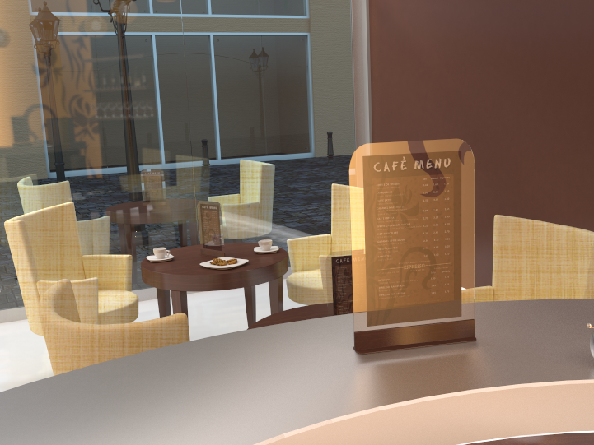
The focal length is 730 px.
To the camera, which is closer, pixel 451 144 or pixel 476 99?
pixel 451 144

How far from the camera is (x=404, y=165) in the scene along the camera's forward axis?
4.66ft

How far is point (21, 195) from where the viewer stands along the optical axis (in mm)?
5573

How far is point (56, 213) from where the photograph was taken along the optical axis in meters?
4.55

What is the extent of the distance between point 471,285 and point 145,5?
4.89 metres

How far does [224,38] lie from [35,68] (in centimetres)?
149

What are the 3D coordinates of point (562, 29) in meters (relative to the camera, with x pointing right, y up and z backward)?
(1.59, 1.16, -4.35)

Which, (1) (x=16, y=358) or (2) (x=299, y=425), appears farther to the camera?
(1) (x=16, y=358)

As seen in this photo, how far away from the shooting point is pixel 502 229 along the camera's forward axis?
343 centimetres

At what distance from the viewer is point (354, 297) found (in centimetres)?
144

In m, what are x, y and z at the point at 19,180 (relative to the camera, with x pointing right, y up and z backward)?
(-2.08, 0.31, -5.55)

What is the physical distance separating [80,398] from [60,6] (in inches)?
190

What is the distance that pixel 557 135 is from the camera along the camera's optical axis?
447cm

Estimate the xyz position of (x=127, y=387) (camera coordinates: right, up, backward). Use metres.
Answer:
(-0.31, -0.30, -1.34)

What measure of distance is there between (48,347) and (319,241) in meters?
2.83

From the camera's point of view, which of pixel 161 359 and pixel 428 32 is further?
pixel 428 32

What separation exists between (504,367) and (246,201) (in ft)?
16.7

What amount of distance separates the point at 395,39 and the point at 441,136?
40.5 inches

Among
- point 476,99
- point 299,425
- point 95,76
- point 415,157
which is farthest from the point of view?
point 95,76

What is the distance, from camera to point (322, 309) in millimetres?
3217

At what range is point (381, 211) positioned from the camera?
1426mm

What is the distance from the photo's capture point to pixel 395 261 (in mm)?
1448

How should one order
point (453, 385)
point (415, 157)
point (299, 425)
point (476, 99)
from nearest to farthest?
point (299, 425), point (453, 385), point (415, 157), point (476, 99)
